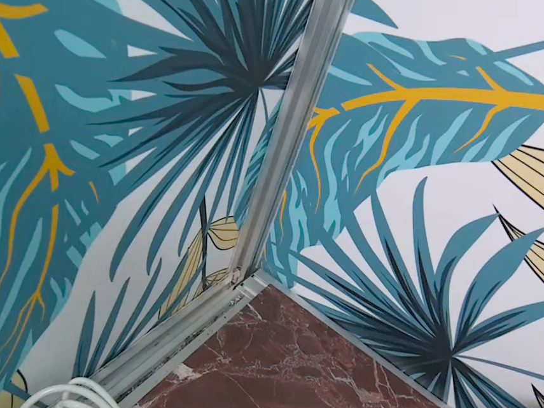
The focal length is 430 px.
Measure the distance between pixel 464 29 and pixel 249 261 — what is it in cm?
38.8

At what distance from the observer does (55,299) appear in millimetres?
359

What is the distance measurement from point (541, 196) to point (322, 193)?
0.249 meters

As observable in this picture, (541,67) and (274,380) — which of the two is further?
(274,380)

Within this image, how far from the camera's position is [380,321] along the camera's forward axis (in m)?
0.601

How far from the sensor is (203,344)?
1.653ft

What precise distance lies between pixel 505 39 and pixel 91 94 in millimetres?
391

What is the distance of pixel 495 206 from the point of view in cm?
49.5

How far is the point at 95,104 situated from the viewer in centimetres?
30.5

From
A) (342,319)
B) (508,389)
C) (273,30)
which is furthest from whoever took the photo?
(342,319)

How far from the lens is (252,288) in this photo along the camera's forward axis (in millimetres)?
621

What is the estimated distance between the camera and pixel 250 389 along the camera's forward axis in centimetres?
47.1

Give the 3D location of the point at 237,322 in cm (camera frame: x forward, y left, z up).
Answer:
(55.0, 4.8, -15.0)

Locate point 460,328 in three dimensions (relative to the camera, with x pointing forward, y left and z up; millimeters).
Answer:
(546, -241, -154)

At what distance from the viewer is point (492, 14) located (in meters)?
0.459

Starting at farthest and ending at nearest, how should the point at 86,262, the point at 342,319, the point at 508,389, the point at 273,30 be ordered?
the point at 342,319
the point at 508,389
the point at 273,30
the point at 86,262

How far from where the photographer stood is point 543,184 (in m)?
0.468

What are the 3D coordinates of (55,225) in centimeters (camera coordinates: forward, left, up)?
(32.0, 16.6, -1.7)

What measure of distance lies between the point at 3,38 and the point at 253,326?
1.353 ft

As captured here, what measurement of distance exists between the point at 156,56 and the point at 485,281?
1.418 feet

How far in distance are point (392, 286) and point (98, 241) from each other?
0.386 m

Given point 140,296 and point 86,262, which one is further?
point 140,296

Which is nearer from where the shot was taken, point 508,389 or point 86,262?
point 86,262
